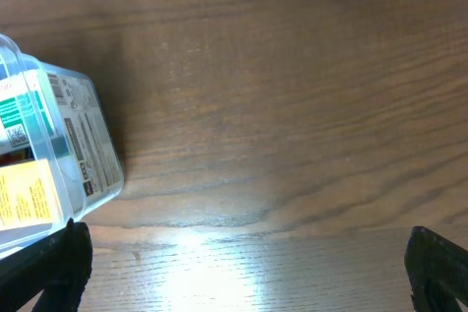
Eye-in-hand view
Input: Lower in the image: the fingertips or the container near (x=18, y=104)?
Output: the fingertips
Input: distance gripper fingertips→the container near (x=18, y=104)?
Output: ~17.3 cm
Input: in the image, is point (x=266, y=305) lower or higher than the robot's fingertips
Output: lower
